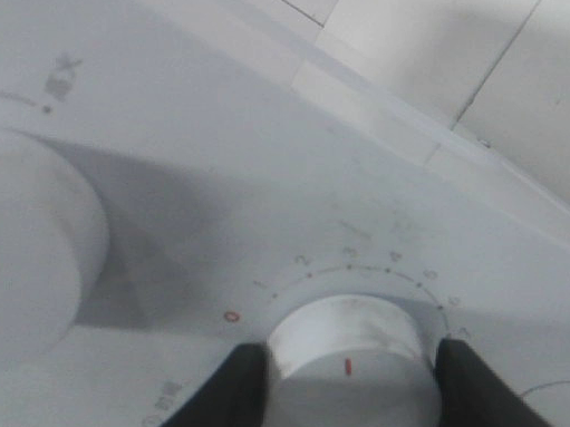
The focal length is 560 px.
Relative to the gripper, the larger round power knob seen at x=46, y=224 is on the left.
